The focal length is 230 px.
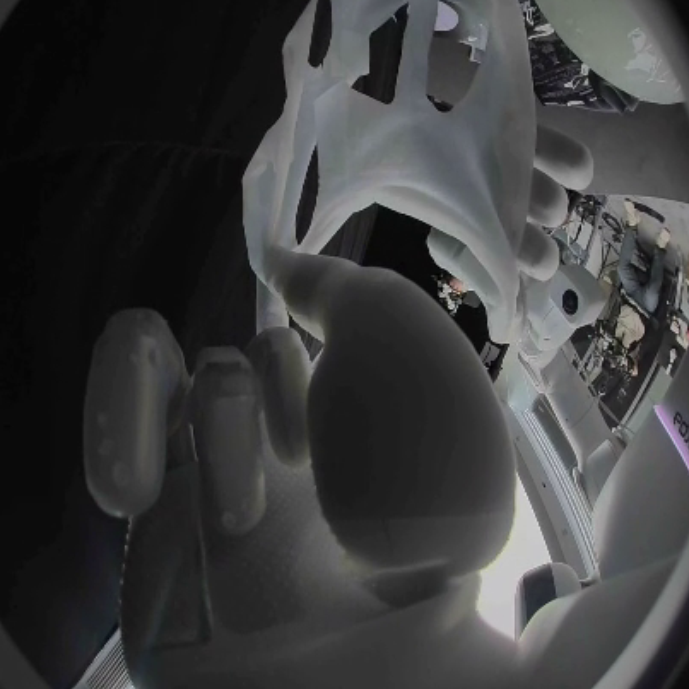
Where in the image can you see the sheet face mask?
(411,122)

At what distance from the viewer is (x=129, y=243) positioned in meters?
0.261

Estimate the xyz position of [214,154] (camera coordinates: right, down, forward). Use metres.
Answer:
(-0.264, -0.316, 0.361)

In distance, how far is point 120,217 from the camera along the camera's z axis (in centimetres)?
22.9

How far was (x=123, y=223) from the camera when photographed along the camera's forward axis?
0.781 ft

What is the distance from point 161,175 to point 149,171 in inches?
1.00

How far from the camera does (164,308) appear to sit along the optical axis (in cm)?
39.2

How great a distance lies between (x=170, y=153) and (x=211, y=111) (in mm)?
111

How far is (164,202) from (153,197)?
0.094 ft

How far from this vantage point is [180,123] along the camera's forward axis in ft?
0.845

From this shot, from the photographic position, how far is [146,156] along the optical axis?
22.8 cm

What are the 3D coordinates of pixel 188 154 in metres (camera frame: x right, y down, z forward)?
(-0.285, -0.283, 0.305)

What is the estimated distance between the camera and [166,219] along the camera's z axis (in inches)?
12.57

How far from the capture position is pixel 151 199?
10.66 inches

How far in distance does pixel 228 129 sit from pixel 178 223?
0.649 ft
